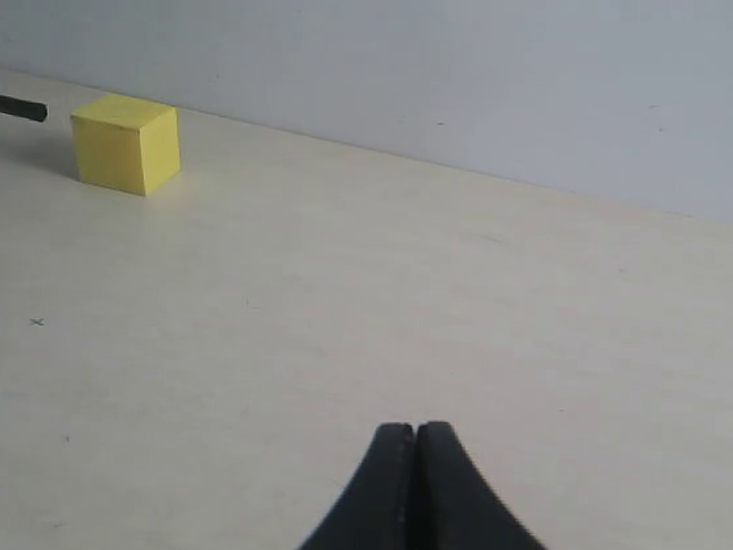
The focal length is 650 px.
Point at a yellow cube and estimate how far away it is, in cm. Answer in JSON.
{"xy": [125, 141], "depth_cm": 47.3}
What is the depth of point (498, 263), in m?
0.484
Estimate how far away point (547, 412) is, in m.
0.361
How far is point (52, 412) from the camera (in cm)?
31.4
